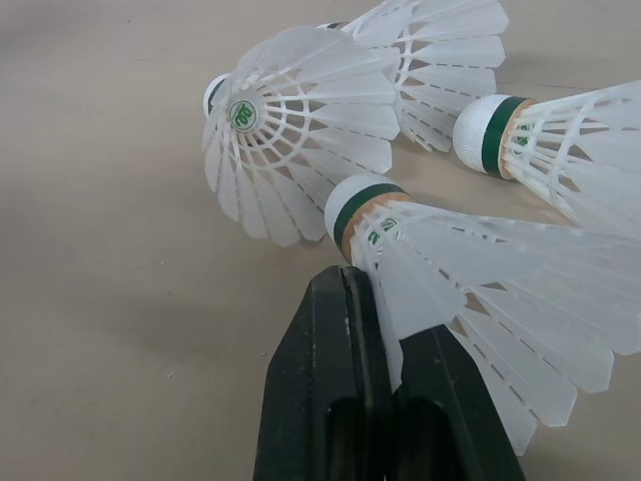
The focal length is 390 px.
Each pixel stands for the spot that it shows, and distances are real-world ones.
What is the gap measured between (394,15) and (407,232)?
88mm

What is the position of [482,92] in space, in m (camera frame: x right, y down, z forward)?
(0.065, -0.060, 0.156)

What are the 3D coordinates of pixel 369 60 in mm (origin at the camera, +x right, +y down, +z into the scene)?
(15, -58, 125)

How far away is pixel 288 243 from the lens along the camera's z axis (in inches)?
5.38

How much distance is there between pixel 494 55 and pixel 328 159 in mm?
80

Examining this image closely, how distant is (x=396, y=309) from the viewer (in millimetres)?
72

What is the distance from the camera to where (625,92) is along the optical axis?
0.326ft

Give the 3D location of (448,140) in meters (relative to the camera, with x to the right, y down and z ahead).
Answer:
(0.049, -0.039, 0.151)

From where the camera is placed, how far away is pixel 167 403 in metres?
0.107

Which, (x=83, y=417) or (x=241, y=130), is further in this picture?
(x=241, y=130)

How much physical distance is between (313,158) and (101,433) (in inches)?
4.19

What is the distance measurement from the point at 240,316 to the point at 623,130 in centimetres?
11.6

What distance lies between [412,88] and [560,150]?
0.067 m

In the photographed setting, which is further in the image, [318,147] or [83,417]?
[318,147]

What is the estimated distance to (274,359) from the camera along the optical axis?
2.59 inches

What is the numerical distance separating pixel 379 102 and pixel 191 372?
0.339 feet

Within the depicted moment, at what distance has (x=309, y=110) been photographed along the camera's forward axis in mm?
142

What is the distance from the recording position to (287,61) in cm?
13.0

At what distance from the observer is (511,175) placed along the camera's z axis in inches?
5.29

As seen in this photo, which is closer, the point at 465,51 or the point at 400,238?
the point at 400,238

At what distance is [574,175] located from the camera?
111 mm
